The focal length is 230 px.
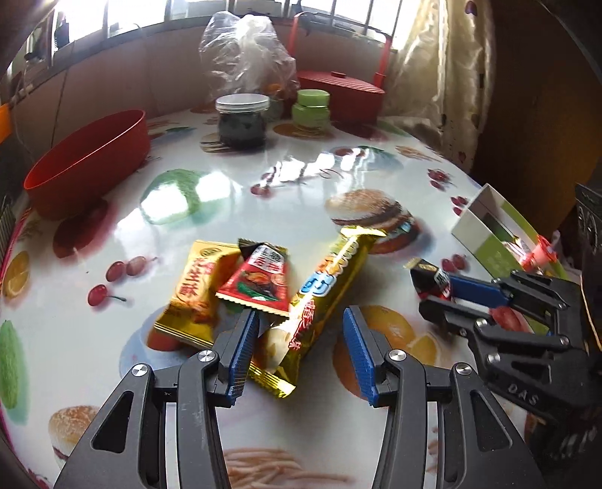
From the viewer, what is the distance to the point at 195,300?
4.59 inches

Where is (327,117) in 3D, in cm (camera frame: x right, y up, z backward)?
(4.7, 21.7, -32.5)

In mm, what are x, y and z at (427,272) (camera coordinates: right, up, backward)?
(88, -13, -141)

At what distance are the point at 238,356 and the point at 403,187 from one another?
0.263 meters

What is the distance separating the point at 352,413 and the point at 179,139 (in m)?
0.373

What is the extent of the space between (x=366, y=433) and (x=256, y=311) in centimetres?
9.6

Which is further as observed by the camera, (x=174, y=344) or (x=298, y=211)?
(x=298, y=211)

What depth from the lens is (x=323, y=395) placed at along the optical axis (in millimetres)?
112

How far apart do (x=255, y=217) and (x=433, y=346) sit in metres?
0.174

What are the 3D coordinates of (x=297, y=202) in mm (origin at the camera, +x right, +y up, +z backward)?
(-1, 46, -210)

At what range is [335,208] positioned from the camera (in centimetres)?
21.1

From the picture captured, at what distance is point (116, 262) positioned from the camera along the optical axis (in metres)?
0.144

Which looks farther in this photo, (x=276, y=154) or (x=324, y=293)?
(x=276, y=154)

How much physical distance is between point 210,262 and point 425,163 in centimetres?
36.1

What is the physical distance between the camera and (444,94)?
1.581 feet

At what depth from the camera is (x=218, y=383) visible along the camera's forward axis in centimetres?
6.8

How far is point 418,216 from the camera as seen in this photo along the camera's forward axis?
22.5cm

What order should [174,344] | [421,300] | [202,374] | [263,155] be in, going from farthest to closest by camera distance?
[263,155]
[421,300]
[174,344]
[202,374]

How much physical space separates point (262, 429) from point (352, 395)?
0.055 metres

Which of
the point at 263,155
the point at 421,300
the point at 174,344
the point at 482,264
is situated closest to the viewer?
the point at 174,344

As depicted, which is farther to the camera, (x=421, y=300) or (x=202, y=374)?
(x=421, y=300)

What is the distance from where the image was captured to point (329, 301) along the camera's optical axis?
12.7 centimetres

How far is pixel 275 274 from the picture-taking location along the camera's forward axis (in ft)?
0.439
